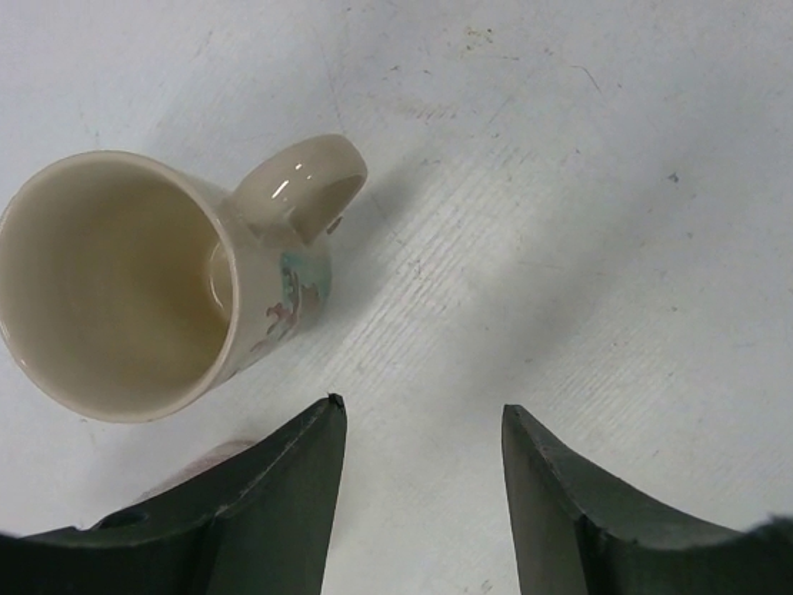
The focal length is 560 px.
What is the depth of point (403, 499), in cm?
33.6
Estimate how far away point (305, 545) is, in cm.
11.3
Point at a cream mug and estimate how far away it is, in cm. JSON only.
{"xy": [120, 286], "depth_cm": 24.4}
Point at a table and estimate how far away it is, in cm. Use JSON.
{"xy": [670, 215], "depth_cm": 29.7}
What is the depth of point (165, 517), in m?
0.07
